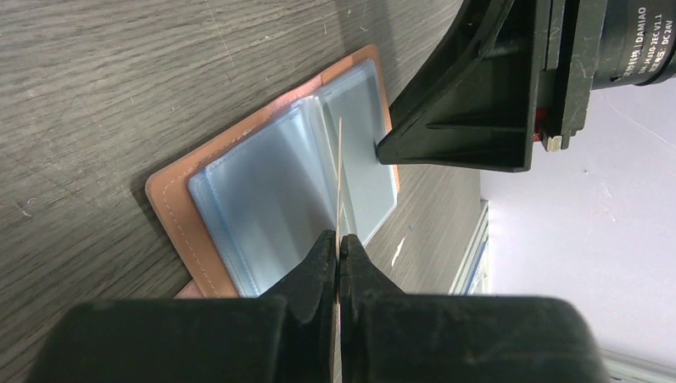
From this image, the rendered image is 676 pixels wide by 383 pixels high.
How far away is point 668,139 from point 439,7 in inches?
13.10

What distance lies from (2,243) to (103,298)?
3.0 cm

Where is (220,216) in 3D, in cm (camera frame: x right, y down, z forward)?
(-4.1, 0.9, 12.8)

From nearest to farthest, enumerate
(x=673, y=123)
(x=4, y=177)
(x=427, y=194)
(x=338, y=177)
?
1. (x=4, y=177)
2. (x=338, y=177)
3. (x=427, y=194)
4. (x=673, y=123)

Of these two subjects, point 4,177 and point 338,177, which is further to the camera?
point 338,177

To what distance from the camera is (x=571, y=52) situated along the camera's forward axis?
15.1 centimetres

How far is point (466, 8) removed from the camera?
19.6cm

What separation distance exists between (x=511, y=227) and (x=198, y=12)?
1.918 ft

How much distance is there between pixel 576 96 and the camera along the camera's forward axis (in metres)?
0.162

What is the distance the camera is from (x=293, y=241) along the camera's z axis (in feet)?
0.536

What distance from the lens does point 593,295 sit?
1.905 ft

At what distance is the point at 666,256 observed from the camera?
0.492m

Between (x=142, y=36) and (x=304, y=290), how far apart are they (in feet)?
0.289

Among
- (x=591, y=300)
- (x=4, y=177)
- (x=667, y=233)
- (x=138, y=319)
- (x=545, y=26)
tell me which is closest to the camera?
(x=138, y=319)

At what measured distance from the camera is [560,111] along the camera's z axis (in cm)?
16.9

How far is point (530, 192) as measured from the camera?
0.544m

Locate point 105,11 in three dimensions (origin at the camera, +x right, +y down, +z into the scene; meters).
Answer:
(-0.063, -0.049, 0.099)

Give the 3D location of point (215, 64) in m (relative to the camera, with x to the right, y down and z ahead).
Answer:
(-0.044, -0.045, 0.130)

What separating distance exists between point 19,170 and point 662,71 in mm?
240

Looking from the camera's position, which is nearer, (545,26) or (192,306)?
(192,306)

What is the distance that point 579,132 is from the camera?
1.532 ft

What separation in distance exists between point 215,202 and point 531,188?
0.530 m

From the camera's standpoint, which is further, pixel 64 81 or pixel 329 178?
pixel 329 178
